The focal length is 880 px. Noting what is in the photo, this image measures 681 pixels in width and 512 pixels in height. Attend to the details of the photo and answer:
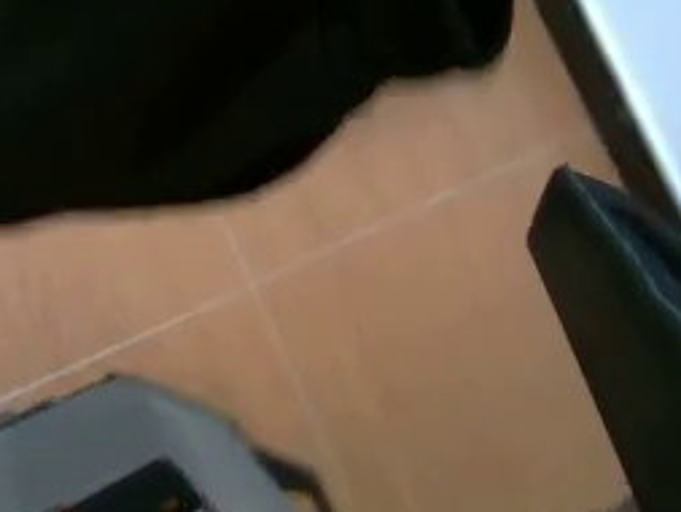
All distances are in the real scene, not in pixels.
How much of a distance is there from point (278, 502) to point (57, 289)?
1.402ft

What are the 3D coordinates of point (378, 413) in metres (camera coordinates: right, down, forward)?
(0.050, 0.245, 1.419)

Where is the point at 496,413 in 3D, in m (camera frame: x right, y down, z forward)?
(0.245, 0.259, 1.540)

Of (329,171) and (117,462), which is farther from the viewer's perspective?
(329,171)

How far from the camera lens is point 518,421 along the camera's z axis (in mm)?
1561

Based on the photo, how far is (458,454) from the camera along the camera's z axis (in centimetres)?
148.2

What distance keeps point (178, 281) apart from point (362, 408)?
354mm

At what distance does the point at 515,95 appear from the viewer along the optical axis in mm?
1726

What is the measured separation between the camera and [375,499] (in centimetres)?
138.3

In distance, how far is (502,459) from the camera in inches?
60.10

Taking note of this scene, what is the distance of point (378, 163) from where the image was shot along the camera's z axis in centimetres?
152.3

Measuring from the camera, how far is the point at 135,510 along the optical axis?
93.1 cm

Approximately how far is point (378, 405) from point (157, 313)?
389 millimetres

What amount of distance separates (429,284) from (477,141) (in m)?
0.298

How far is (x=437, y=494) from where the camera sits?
4.737 ft

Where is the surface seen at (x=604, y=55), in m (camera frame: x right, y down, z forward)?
(0.475, -0.376, 1.762)

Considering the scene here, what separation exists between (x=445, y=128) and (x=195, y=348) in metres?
0.634

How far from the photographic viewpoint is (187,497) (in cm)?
97.9

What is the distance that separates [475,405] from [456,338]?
113 mm
